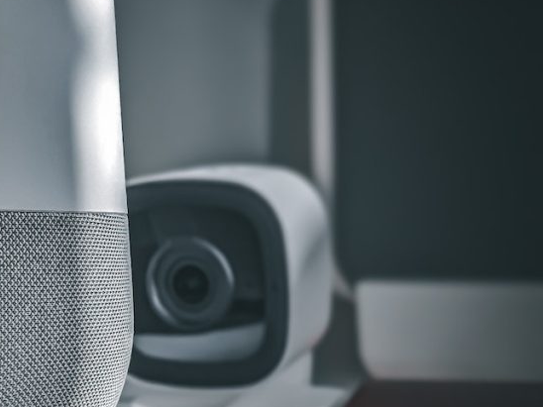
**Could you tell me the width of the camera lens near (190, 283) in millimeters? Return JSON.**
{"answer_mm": 22}

